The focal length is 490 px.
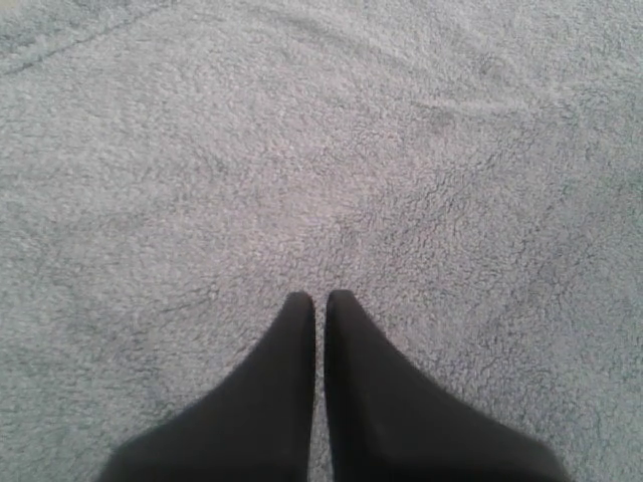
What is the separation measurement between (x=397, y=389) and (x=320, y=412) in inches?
3.10

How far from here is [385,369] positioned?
0.262 ft

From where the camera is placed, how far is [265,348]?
0.09 m

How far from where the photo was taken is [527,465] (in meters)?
0.05

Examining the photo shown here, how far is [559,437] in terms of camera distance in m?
0.15

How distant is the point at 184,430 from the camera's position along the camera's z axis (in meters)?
0.06

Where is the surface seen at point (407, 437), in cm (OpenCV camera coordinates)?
(1.0, 2.5, 5.8)

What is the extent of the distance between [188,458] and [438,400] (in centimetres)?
3.5

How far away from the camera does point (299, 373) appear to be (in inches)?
3.11

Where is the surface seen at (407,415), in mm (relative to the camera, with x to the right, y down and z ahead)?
(11, 26, 65)

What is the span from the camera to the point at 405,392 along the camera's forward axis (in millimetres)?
72

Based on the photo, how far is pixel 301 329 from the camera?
3.71 inches

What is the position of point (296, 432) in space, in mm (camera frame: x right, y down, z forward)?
(-3, 26, 61)

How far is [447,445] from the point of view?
2.19 inches

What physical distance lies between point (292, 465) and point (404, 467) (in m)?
0.01
